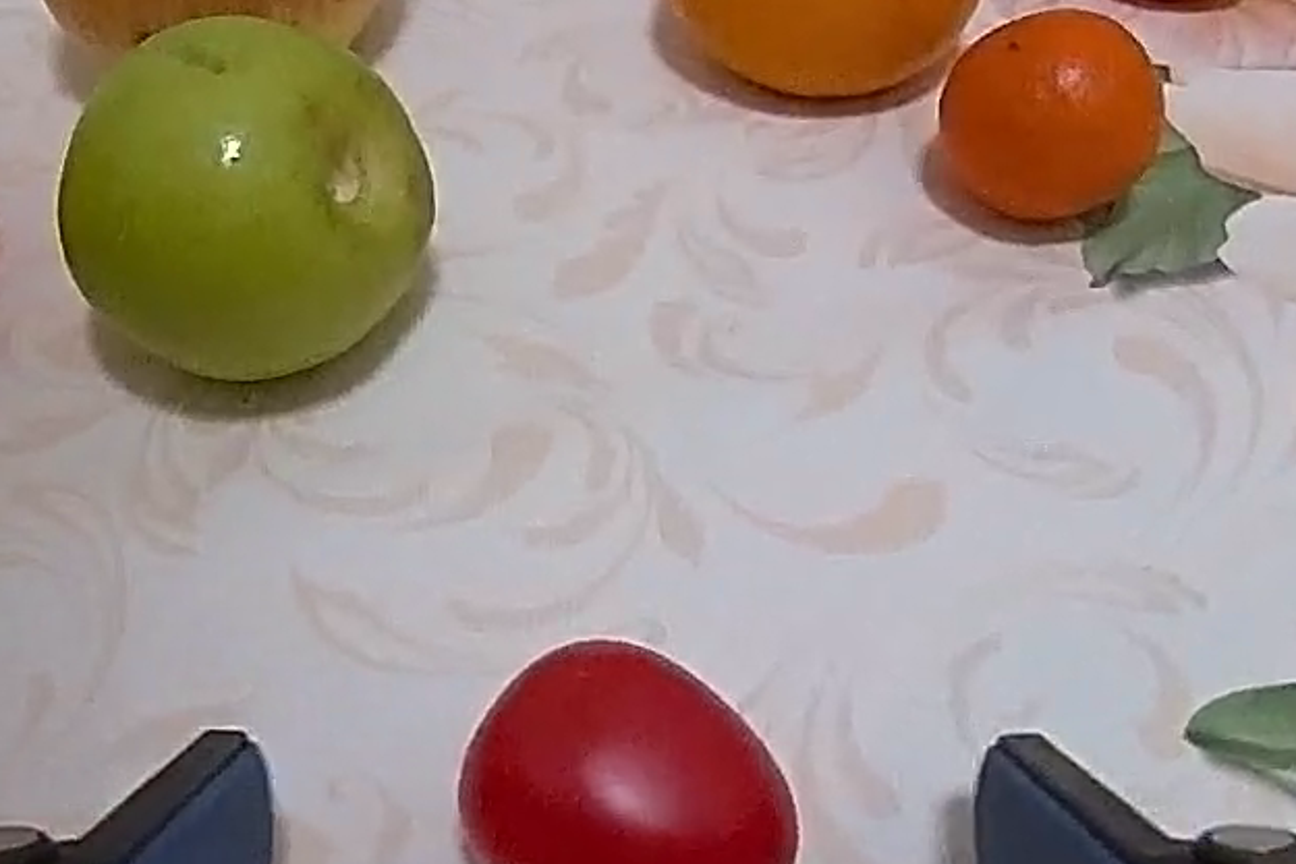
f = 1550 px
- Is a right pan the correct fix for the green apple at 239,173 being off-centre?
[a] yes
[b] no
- b
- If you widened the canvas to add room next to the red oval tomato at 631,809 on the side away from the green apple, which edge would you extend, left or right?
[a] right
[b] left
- a
